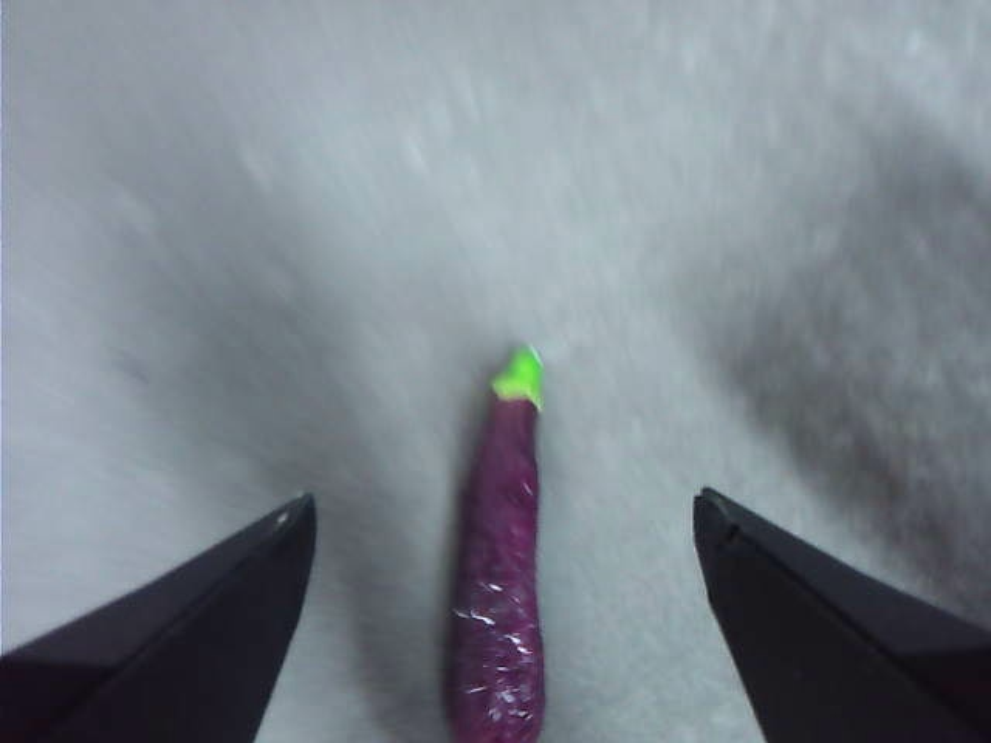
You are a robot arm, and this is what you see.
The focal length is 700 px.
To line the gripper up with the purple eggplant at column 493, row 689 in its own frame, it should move 0.2 inches to the left and 5.1 inches down.
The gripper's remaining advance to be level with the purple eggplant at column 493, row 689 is 3.5 inches.
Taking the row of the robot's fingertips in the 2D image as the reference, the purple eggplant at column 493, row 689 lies below it.
